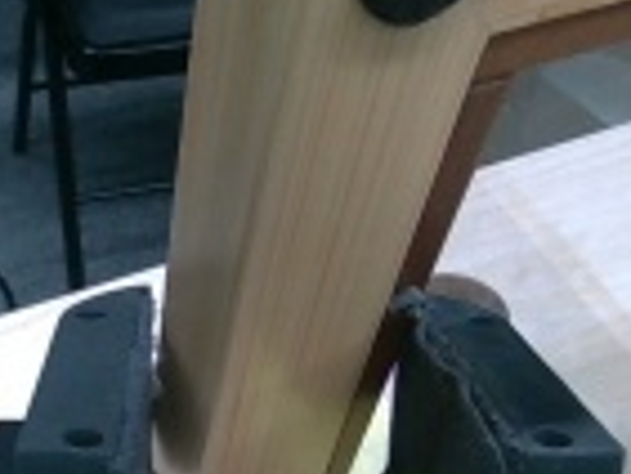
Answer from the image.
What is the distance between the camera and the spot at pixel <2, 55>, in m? 1.782 metres
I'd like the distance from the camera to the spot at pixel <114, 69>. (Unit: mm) 1105 millimetres
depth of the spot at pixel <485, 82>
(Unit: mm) 84 millimetres
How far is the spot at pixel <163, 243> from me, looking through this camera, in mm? 1444 millimetres
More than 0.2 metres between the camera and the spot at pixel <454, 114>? no
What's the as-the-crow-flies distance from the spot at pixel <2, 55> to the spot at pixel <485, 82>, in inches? 72.0 inches
